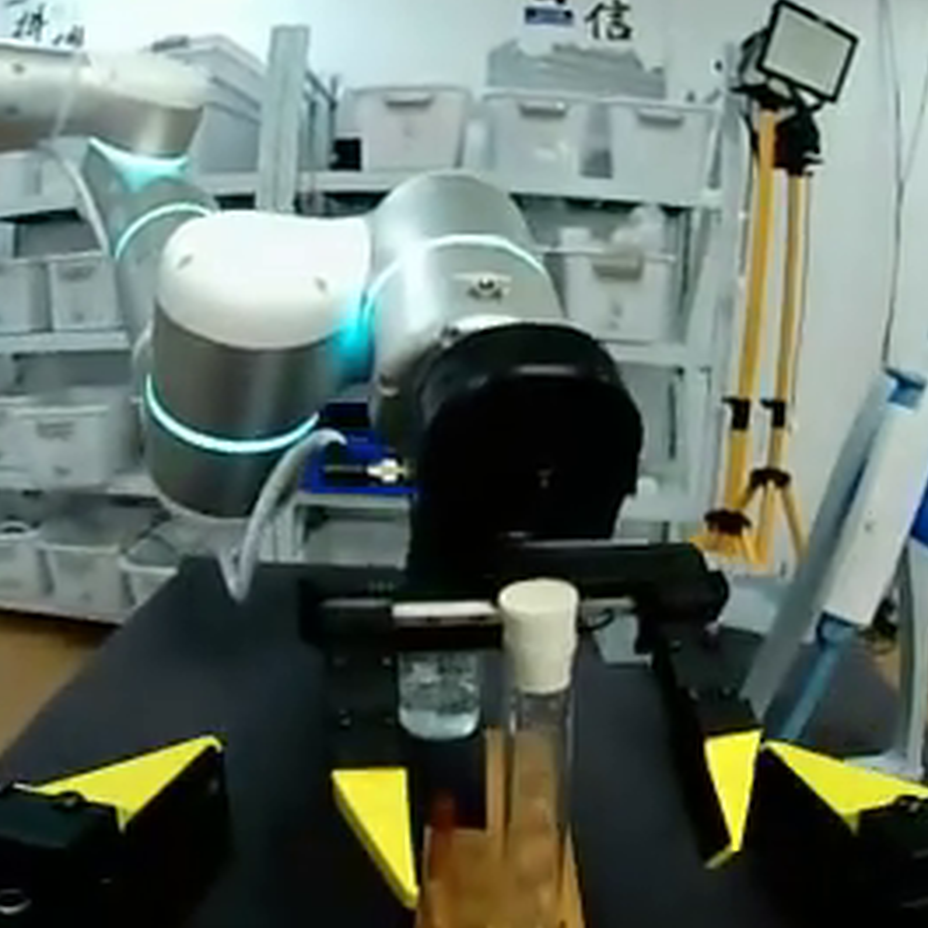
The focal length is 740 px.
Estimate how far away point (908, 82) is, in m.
2.12
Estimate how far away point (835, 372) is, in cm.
239.0
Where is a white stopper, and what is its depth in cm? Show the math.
Pixel: (537, 611)
Opposite edges: (537, 579), (537, 691)
Apparent span = 691 − 579 = 112 px
Real span ≈ 3.0 cm
Distance from the camera = focal length × real span / apparent span = 740 × 3.0 / 112 = 19.8 cm
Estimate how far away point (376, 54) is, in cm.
212.9
